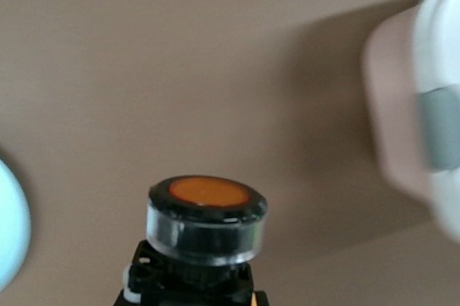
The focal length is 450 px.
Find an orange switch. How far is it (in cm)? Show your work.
Location: (201, 221)
Edges: (147, 215), (263, 226)
Span in pixels = sqrt((263 - 147)**2 + (226 - 215)**2) = 117 px
True span ~ 3.0 cm
Depth = focal length * true span / span in pixels = 450 * 3.0 / 117 = 11.5 cm
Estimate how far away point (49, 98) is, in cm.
43.5
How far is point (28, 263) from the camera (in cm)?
45.7
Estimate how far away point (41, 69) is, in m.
0.429
